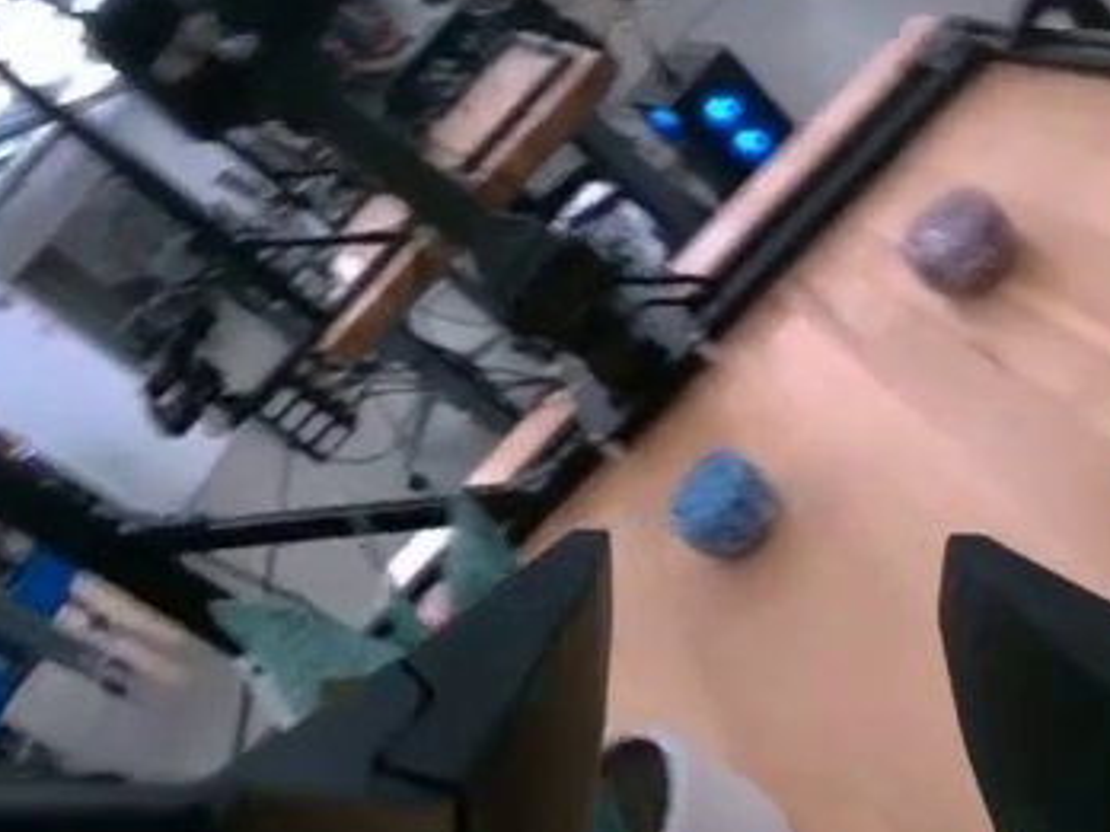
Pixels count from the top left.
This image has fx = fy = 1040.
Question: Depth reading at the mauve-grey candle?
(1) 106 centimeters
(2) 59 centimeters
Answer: 2

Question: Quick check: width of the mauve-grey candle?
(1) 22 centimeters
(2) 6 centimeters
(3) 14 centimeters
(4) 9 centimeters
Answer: 2

